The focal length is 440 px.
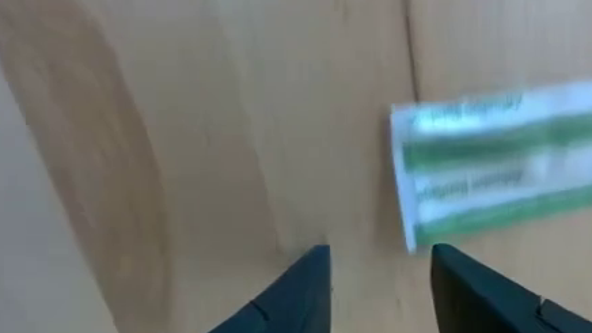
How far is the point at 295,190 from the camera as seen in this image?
10.6cm

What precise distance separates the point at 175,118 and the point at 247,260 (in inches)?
1.46

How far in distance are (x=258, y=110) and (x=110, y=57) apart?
31mm

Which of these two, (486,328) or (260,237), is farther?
(260,237)

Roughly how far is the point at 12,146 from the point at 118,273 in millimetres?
35

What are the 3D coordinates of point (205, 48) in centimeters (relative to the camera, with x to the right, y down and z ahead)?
(-1.8, -2.4, 9.6)

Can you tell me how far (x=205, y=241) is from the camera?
107 mm

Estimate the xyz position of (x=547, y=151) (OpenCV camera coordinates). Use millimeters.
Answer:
(65, -4, 107)

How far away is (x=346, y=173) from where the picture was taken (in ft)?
0.34

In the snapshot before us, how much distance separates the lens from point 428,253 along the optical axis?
11.2 centimetres

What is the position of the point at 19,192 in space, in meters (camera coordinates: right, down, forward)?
(-0.059, 0.006, 0.102)

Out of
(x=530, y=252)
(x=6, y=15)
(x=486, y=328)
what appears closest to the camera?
(x=486, y=328)

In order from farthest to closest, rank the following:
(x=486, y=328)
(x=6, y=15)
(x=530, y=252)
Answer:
(x=530, y=252), (x=6, y=15), (x=486, y=328)

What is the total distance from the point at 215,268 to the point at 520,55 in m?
0.09

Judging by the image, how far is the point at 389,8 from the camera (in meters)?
0.10

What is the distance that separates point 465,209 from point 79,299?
97 mm

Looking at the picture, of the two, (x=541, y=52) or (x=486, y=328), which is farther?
(x=541, y=52)

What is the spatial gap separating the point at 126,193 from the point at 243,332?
52mm

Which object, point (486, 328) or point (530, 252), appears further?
point (530, 252)

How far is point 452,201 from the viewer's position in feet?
0.36

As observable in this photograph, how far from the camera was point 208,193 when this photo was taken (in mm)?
105

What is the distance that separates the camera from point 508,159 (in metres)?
0.11

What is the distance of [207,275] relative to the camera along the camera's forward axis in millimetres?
110
